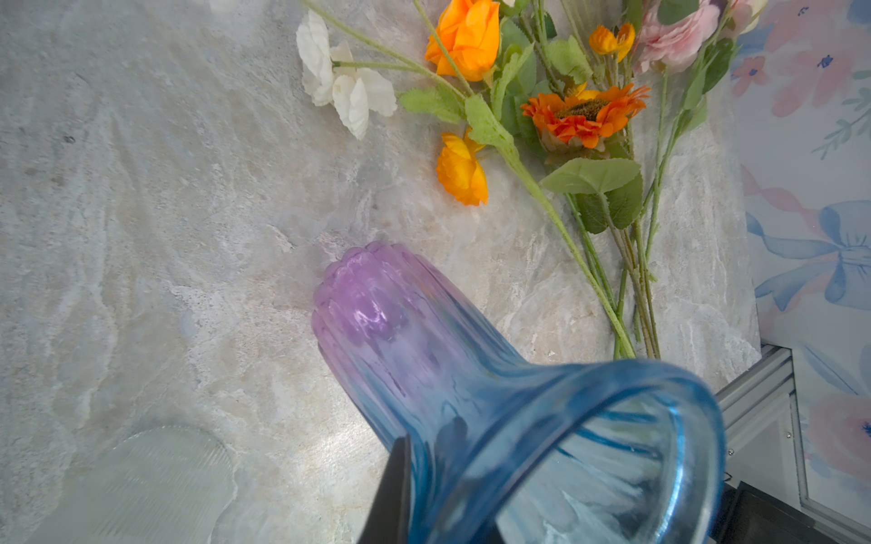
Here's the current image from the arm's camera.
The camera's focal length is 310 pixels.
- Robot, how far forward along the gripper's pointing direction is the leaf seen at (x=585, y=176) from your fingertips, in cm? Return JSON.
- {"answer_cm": 21.4}
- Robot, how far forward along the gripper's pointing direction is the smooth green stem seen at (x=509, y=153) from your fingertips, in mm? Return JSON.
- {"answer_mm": 232}
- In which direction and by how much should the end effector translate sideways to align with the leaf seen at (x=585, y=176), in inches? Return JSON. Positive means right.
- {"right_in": 5.6}
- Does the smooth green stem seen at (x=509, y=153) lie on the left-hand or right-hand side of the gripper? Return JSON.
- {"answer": "right"}
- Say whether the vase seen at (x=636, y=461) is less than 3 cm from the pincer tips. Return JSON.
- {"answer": false}
